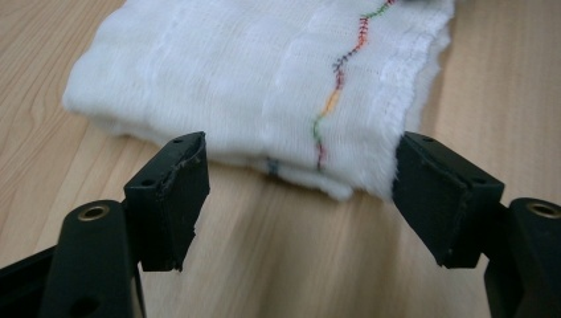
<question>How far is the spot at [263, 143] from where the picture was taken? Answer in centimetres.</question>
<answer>11.3 cm, roughly.</answer>
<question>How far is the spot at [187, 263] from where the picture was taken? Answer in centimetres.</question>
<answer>11.3 cm, roughly.</answer>
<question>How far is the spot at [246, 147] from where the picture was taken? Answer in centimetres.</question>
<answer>11.5 cm, roughly.</answer>
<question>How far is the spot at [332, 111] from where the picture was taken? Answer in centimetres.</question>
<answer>10.7 cm, roughly.</answer>
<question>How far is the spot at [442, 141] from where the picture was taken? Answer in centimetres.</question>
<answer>12.3 cm, roughly.</answer>
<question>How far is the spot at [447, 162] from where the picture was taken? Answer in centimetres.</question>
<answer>7.5 cm, roughly.</answer>
